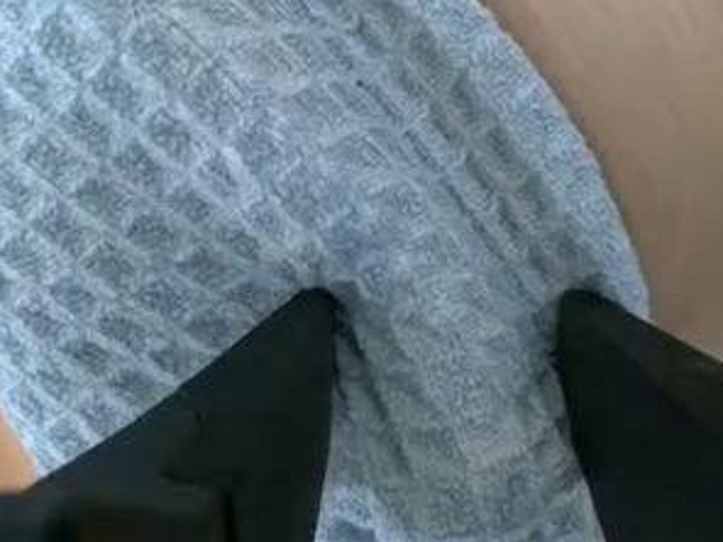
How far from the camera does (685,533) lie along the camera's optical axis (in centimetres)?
7.4

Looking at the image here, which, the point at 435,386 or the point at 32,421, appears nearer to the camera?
the point at 435,386

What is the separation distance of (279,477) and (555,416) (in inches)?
1.80

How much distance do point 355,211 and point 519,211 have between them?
0.022m

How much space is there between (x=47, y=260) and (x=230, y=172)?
31mm

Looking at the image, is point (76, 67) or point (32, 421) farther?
point (32, 421)

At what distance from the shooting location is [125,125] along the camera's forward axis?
101 millimetres

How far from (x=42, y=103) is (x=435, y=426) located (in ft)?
0.216

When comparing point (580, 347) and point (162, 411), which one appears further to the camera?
point (580, 347)

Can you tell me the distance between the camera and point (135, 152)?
10.2 cm

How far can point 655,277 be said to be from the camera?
0.343 ft

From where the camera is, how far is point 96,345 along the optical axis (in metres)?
0.114

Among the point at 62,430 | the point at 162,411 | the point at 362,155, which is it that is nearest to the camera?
the point at 162,411

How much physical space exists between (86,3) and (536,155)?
0.060m

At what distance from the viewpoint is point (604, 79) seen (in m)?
0.099

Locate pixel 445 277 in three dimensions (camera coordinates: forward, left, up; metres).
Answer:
(0.098, -0.010, -0.001)

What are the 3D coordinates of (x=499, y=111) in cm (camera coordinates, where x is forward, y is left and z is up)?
(9.9, -1.7, 2.0)

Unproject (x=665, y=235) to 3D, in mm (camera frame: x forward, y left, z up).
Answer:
(102, -40, 5)

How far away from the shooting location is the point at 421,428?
102 millimetres

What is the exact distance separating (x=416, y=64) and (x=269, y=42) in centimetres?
1.9

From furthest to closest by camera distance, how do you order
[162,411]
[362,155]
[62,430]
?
[62,430] > [362,155] > [162,411]

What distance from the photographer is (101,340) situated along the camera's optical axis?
0.113 metres

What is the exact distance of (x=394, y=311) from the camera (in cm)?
9.9
